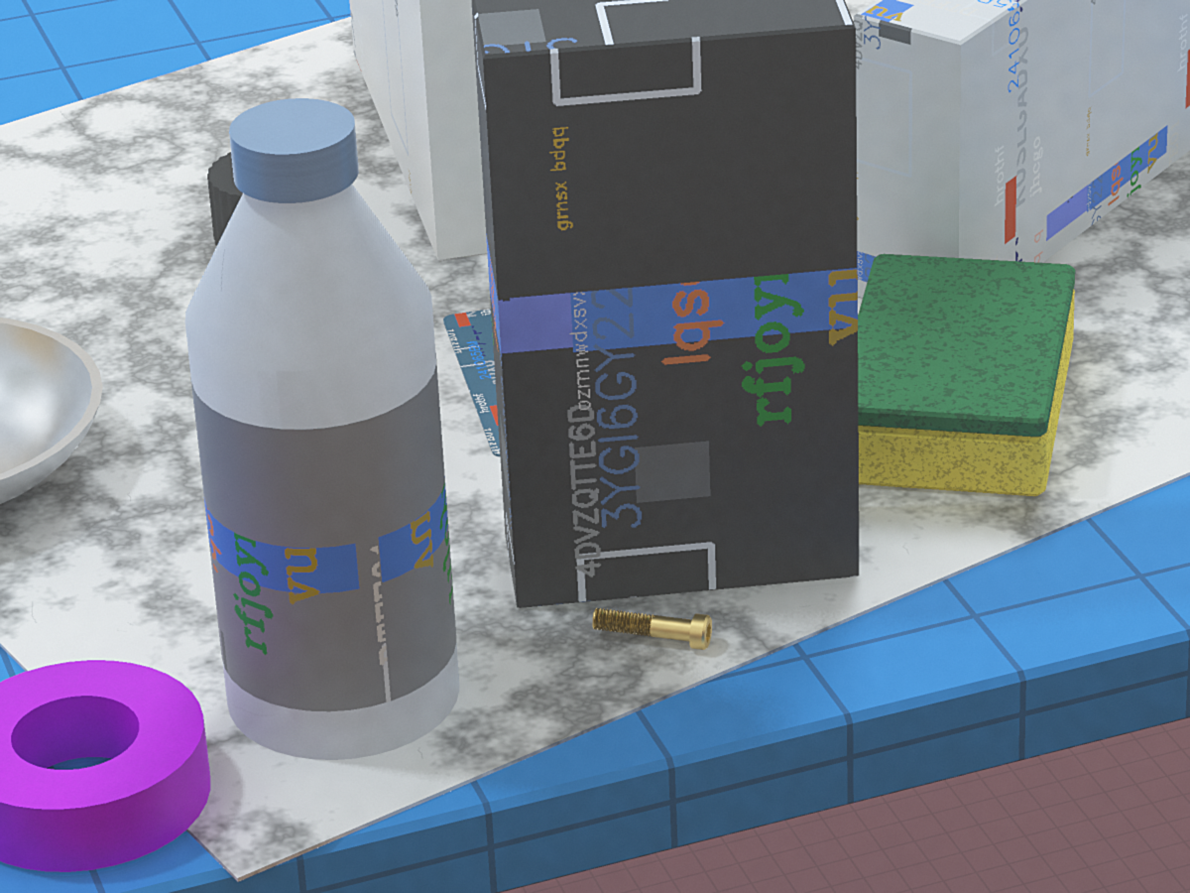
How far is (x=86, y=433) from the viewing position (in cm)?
107.2

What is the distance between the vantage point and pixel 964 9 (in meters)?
1.11

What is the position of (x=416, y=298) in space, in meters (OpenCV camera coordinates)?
(-0.043, -0.036, 0.923)

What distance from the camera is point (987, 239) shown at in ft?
3.74

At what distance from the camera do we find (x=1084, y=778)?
2.31 m

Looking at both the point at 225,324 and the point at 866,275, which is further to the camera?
the point at 866,275

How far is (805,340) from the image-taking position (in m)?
0.99

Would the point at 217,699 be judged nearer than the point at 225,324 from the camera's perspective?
No

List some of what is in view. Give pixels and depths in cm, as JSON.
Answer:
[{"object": "box", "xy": [671, 292], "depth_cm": 97.5}, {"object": "bolt", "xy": [656, 626], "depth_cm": 99.9}]

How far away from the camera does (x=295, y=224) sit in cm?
90.3

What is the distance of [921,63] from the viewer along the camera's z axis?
1104 mm

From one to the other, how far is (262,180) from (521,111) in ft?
0.26

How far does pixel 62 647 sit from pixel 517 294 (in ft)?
0.52

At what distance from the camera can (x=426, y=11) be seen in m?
1.15

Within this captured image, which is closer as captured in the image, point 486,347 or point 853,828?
point 486,347

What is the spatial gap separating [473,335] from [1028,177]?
175mm

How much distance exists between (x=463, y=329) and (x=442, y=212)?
0.162ft

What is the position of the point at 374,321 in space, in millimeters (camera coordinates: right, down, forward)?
(-53, -30, 910)
